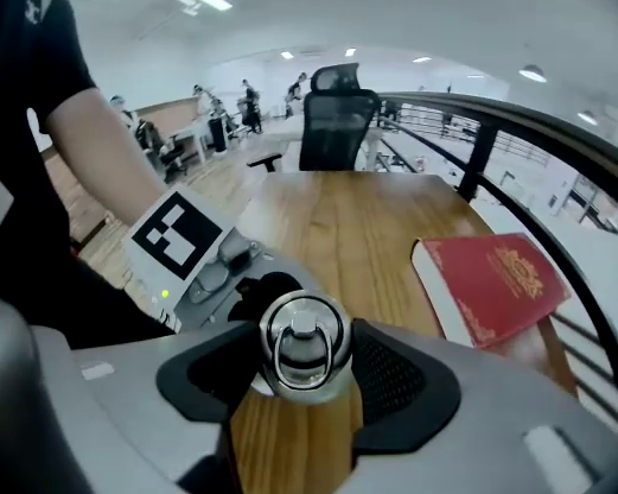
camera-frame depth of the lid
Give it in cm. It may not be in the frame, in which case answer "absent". 8 centimeters
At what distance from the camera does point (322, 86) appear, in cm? 78 centimeters
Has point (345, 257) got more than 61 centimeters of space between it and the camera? no
